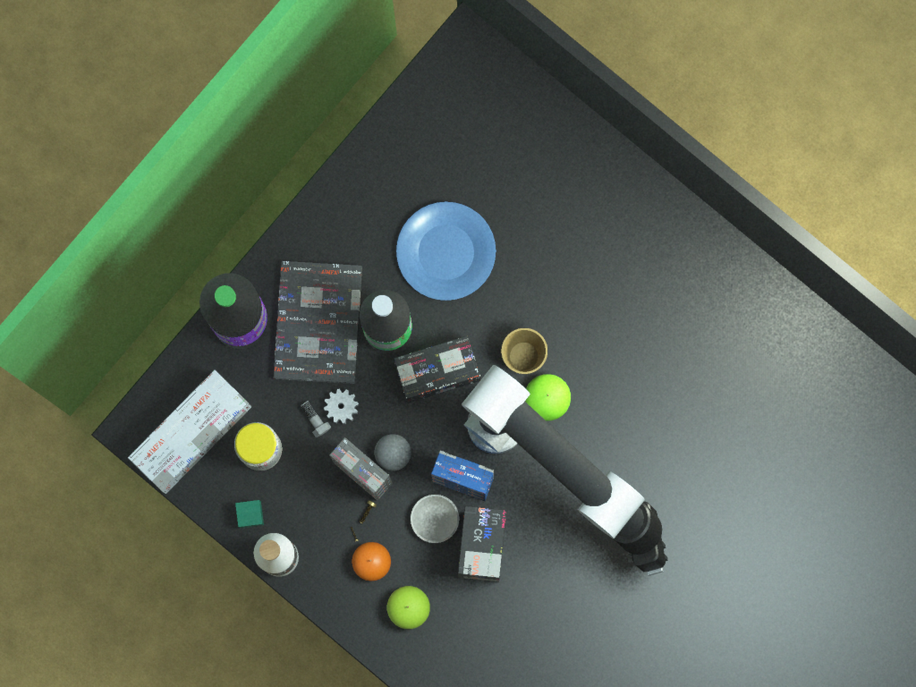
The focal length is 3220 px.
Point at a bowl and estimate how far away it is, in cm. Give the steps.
Location: (435, 518)
Endpoints: (411, 518), (458, 518)
Span in the image = 458 - 411 = 47 px
Actual span ≈ 7.3 cm
Depth = focal length · actual span / span in the image = 3220 · 7.3 / 47 = 500.1 cm
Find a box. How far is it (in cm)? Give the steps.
Location: (462, 475)
Endpoints: (435, 465), (490, 486)
Span in the image = √((490 - 435)² + (486 - 465)²) = 59 px
Actual span ≈ 8.9 cm
Depth = focal length · actual span / span in the image = 3220 · 8.9 / 59 = 485.7 cm
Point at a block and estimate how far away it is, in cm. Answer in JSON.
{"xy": [250, 513], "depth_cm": 496.8}
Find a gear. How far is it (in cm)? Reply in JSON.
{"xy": [343, 411], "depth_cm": 500.0}
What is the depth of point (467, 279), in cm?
503.4
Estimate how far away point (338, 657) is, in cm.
585.1
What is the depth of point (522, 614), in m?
4.984
